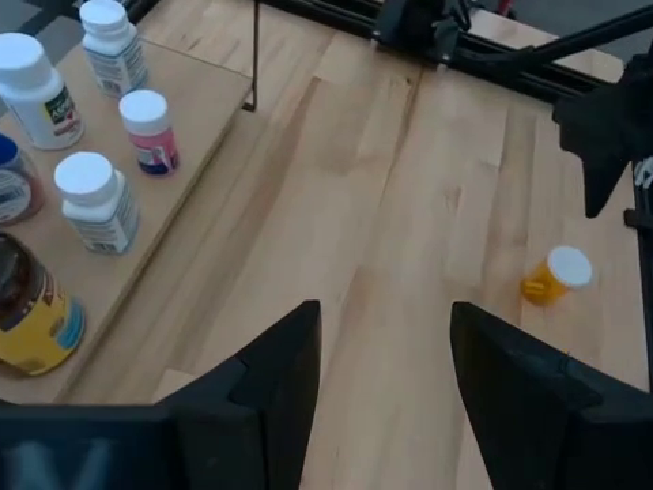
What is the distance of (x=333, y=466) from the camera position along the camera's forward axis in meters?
0.38

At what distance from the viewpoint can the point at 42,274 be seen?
0.29 meters

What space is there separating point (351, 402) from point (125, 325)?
0.714 feet

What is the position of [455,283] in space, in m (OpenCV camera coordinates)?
(0.143, 0.043, 0.479)

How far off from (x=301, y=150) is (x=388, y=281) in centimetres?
19.7

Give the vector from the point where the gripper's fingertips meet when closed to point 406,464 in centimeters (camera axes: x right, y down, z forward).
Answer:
(5.4, 17.4, 27.3)

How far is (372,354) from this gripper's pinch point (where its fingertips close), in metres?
0.33

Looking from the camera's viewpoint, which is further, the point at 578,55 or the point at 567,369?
the point at 578,55

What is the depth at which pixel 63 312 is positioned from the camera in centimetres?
31.7

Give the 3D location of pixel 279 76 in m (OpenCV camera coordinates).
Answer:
(-0.063, -0.229, 0.607)

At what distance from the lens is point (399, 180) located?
1.778 feet

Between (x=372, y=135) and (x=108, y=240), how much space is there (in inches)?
13.44

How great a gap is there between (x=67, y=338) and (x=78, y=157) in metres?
0.14

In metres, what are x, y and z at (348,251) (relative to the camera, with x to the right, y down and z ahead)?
(0.025, 0.007, 0.481)

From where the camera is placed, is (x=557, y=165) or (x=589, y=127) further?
(x=557, y=165)

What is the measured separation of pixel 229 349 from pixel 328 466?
0.14m

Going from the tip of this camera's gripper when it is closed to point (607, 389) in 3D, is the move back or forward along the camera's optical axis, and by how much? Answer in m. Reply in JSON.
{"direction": "back", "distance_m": 0.046}

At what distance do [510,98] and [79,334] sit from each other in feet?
2.08

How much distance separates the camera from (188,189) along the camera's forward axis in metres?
0.45

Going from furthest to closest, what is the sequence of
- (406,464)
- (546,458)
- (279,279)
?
(279,279) > (406,464) > (546,458)

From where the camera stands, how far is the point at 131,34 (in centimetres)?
45.0

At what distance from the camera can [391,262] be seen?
0.48m

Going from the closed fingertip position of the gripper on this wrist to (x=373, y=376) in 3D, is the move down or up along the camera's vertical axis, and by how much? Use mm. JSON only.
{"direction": "down", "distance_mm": 105}

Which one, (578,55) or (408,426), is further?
(578,55)

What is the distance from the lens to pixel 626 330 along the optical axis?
1.575 ft

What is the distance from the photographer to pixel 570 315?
479 mm

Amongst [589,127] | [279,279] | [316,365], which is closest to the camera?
[316,365]
